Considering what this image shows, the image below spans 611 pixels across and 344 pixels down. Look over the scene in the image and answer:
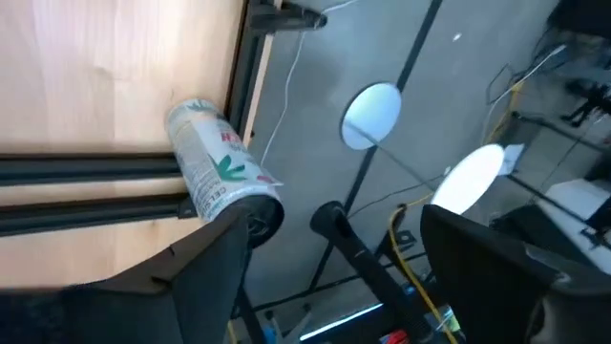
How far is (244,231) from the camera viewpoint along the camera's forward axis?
100 mm

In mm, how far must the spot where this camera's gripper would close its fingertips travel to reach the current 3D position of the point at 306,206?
1701

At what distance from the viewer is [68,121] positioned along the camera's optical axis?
0.267 metres

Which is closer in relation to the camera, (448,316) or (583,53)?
(448,316)

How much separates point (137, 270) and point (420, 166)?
229.4cm

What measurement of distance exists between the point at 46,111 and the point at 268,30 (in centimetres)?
19.8

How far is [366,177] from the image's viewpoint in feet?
6.295

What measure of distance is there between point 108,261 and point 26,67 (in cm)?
22.7

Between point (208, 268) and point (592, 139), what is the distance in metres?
3.660

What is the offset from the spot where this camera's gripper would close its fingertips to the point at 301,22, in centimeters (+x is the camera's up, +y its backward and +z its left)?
(15.3, -17.1, 1.2)

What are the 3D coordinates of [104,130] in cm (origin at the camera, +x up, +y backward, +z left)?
(3.9, -28.5, 18.2)

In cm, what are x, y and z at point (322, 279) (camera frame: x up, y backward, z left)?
(-84.3, -247.1, -15.3)

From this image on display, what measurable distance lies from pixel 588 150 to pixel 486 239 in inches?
151.98

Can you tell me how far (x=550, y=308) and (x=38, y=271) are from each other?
0.434m

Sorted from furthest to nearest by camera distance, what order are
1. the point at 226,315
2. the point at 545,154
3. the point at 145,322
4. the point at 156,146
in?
the point at 545,154
the point at 156,146
the point at 226,315
the point at 145,322

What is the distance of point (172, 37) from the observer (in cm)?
26.9

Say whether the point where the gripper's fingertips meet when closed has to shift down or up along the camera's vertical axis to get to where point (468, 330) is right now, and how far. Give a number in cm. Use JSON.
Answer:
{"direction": "down", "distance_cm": 2.4}

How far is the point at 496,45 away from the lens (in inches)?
73.24

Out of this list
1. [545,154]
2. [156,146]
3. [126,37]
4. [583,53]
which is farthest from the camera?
[545,154]

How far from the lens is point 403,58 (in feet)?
4.962

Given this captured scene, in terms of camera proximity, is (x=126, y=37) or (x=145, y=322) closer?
(x=145, y=322)

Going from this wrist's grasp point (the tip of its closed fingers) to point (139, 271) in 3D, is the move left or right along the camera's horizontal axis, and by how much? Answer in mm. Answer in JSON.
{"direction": "left", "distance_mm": 44}

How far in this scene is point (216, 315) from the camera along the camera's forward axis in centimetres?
7.9

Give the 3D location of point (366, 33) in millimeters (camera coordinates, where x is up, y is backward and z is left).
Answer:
(592, -1331, -271)

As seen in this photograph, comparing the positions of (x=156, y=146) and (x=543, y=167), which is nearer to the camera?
(x=156, y=146)

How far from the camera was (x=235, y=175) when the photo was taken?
0.692ft

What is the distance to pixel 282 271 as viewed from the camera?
2.102 metres
